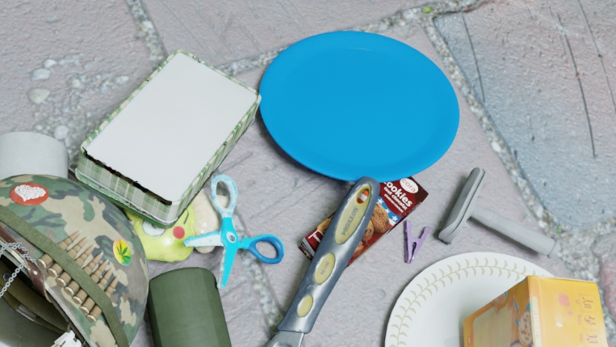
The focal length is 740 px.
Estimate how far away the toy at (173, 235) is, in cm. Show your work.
Edge pixels: (132, 225), (229, 198)
Physical size ≈ 10.3 cm
Size in the image = √((229 − 132)² + (225 − 198)²) = 101 px
Depth = focal length × physical size ÷ size in the image = 740 × 10.3 ÷ 101 = 75.5 cm
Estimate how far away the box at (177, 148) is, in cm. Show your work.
Edge pixels: (216, 68), (114, 202)
Physical size ≈ 17.3 cm
Size in the image = √((216 − 114)² + (202 − 68)²) = 168 px
Depth = focal length × physical size ÷ size in the image = 740 × 17.3 ÷ 168 = 76.2 cm
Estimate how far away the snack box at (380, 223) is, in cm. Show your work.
Edge pixels: (310, 258), (407, 177)
Physical size ≈ 13.4 cm
Size in the image = √((407 − 310)² + (258 − 177)²) = 126 px
Depth = focal length × physical size ÷ size in the image = 740 × 13.4 ÷ 126 = 78.7 cm
